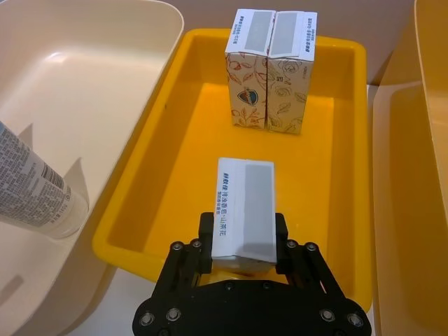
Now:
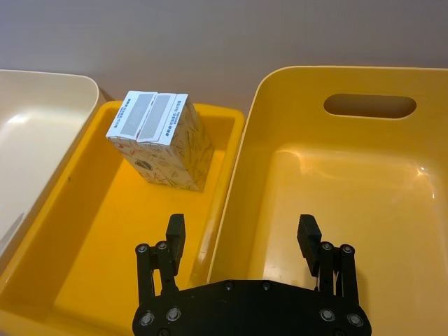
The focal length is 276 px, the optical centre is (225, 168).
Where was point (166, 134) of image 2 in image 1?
[307, 50]
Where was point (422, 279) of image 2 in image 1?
out of view
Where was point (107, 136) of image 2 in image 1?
[226, 52]
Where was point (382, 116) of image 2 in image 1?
out of view
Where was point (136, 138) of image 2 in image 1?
[267, 54]
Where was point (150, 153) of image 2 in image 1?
[276, 75]
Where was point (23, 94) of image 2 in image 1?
[68, 25]
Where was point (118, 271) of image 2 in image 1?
hidden
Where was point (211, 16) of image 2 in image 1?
out of view
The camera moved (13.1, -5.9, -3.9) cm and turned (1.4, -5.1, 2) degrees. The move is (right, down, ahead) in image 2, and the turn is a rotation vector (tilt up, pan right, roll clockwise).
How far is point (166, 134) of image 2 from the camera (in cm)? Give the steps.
Match in image 1: (307, 50)
Lens distortion: small
Without the rotation = (307, 50) rotated by (-1.4, 5.1, -2) degrees = (329, 51)
Disparity in x = 329 − 166 = 163 px
Pixels from centre = 329 − 225 = 104 px
Depth = (focal length × move right − pixels from centre × move ahead) / disparity = (276 × 13.1 − 104 × (-3.9)) / 163 = (3615.6 − (-405.6)) / 163 = 4021.2 / 163 = 24.7 cm
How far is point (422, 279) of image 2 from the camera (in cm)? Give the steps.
Match in image 1: out of view, so can't triangulate
Depth by eye ≈ 25.1 cm
